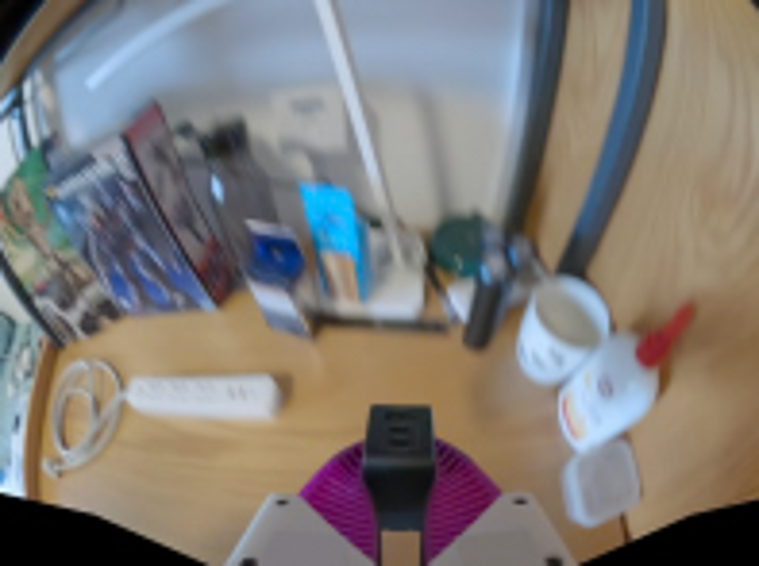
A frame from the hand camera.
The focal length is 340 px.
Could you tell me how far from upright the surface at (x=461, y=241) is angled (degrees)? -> 87
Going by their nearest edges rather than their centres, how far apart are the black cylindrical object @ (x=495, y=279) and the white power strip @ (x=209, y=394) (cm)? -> 21.4
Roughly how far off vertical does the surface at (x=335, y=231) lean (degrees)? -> 2
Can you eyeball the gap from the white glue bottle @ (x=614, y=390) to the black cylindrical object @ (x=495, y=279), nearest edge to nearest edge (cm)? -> 9.7
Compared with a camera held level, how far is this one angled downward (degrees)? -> 49
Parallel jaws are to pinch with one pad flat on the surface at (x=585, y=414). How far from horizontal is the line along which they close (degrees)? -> 0
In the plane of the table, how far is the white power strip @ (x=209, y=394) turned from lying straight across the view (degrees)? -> 4
